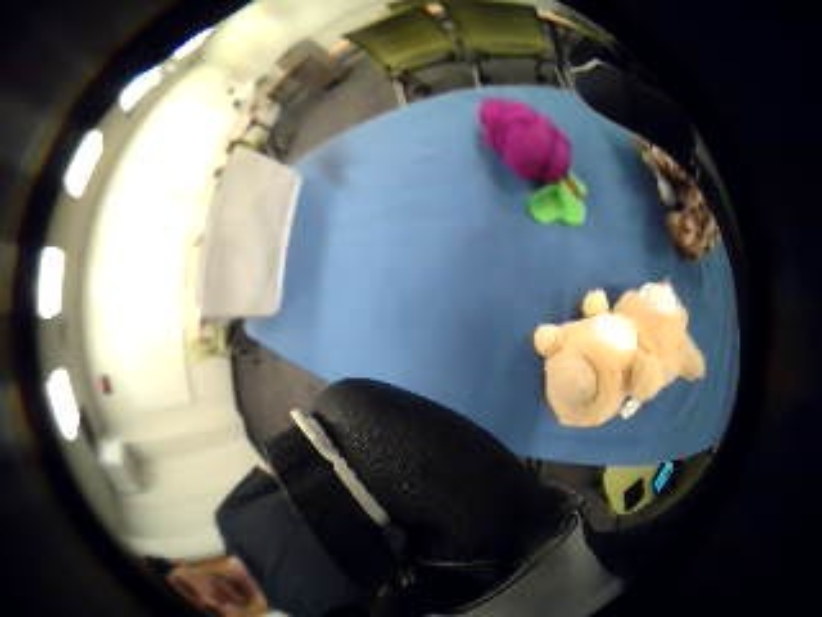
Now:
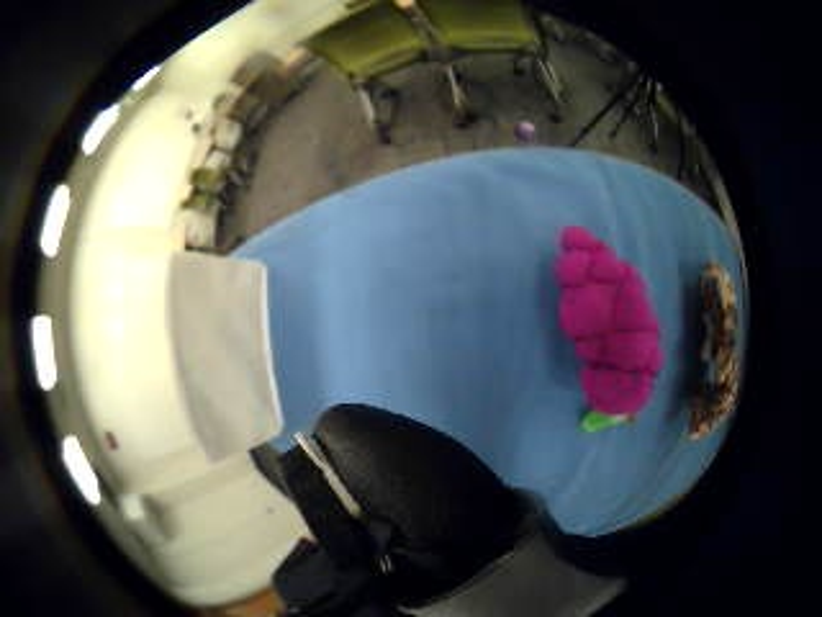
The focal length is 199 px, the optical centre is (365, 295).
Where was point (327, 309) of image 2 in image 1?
[343, 185]
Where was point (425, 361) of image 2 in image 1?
[406, 193]
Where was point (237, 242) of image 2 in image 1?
hidden
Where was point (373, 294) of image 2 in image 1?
[377, 165]
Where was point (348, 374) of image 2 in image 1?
[350, 223]
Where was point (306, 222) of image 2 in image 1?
[338, 140]
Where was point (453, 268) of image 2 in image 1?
[427, 141]
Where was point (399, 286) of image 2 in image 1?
[394, 157]
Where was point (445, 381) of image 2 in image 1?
[420, 204]
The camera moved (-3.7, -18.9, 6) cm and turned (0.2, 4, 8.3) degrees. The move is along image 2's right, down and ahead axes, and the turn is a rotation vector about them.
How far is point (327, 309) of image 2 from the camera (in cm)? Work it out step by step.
Match in image 1: (343, 185)
Lens distortion: too large to triangulate
Depth ≈ 23.6 cm
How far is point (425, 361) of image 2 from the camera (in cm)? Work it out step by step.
Match in image 1: (406, 193)
Lens distortion: too large to triangulate
Depth ≈ 16.9 cm
